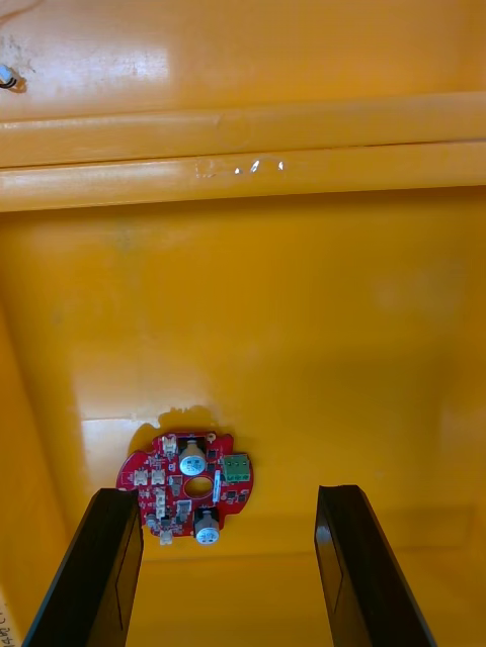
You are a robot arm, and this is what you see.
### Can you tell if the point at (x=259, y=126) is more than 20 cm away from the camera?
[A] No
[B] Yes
A

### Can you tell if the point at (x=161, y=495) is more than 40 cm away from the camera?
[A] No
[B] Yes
A

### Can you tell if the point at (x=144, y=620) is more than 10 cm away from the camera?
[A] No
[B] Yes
B

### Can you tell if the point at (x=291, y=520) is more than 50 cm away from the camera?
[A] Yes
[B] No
B

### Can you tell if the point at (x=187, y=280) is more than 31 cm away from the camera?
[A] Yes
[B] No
B

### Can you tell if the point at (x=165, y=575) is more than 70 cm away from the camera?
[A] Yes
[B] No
B

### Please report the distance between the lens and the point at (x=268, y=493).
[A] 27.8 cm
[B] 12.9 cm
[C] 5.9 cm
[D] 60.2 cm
A

